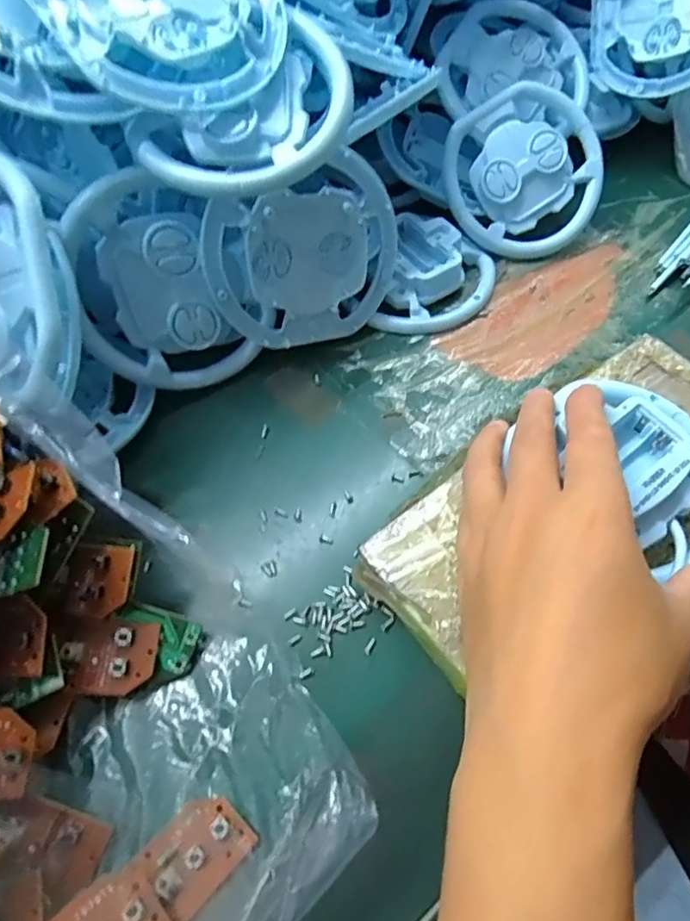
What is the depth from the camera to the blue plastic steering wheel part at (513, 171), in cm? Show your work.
Edge pixels: (522, 80), (522, 261)
Physical size parallel to the image plane ≈ 11.8 cm
Size in the image = 261 − 80 = 181 px
Focal length ≈ 550 px
Depth = focal length × physical size / size in the image = 550 × 11.8 / 181 = 35.9 cm
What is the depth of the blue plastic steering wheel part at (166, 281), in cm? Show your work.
Edge pixels: (102, 177), (194, 390)
Physical size parallel to the image plane ≈ 11.7 cm
Size in the image = √((194 − 102)² + (390 − 177)²) = 232 px
Depth = focal length × physical size / size in the image = 550 × 11.7 / 232 = 27.7 cm
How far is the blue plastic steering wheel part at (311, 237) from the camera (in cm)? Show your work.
Edge pixels: (211, 292), (396, 220)
Physical size parallel to the image plane ≈ 10.7 cm
Size in the image = √((396 − 211)² + (292 − 220)²) = 199 px
Depth = focal length × physical size / size in the image = 550 × 10.7 / 199 = 29.6 cm
